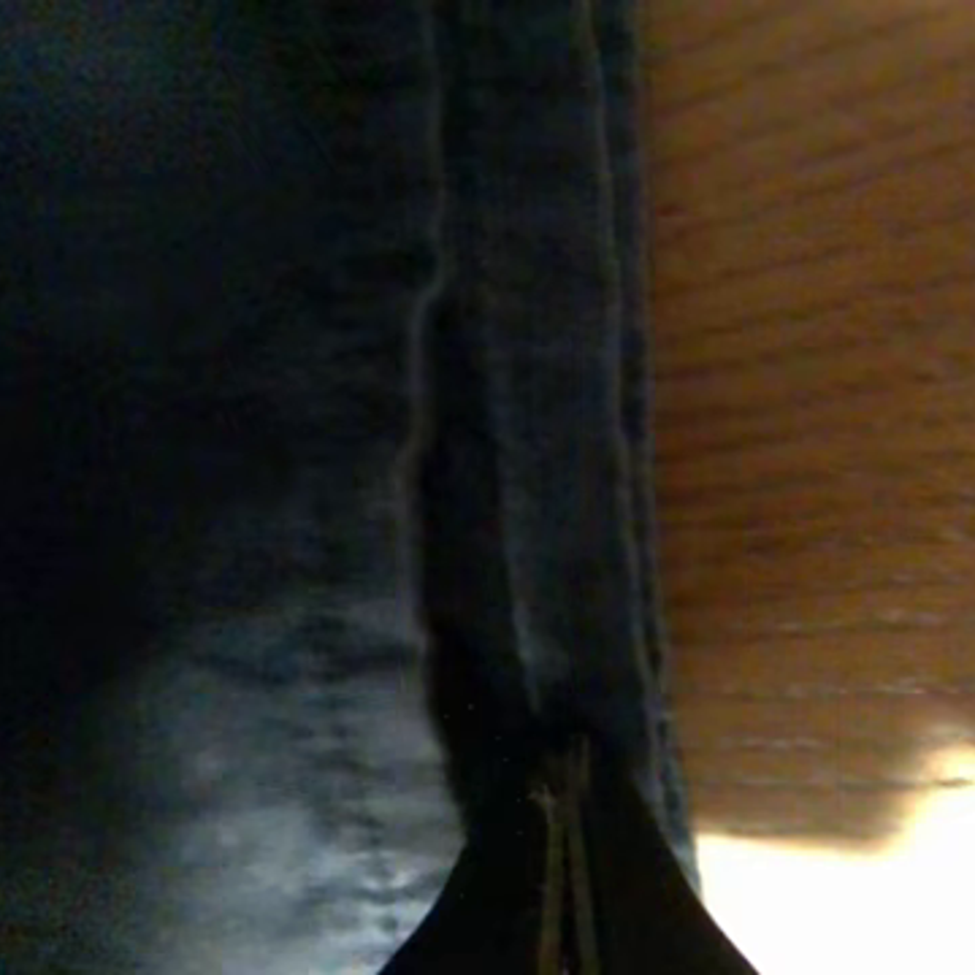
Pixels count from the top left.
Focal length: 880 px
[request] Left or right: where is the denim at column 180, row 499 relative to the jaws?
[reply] left
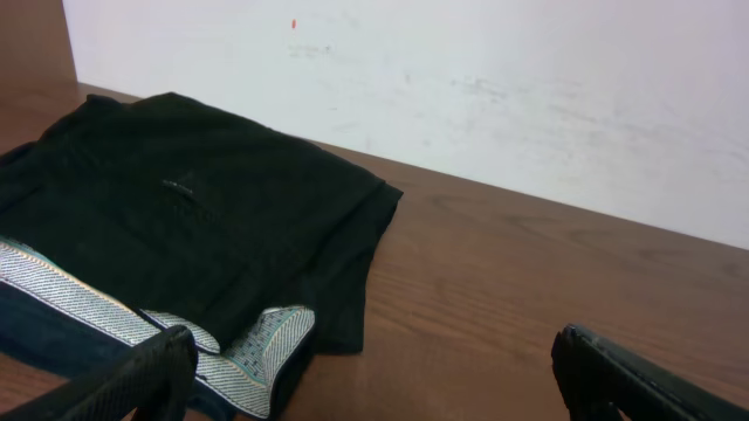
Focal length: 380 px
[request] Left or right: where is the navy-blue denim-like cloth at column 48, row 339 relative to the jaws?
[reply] left
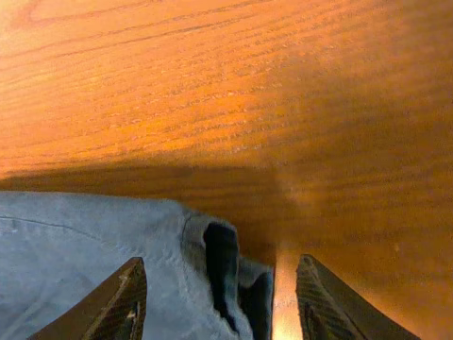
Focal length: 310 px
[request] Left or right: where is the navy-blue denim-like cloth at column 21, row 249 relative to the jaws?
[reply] left
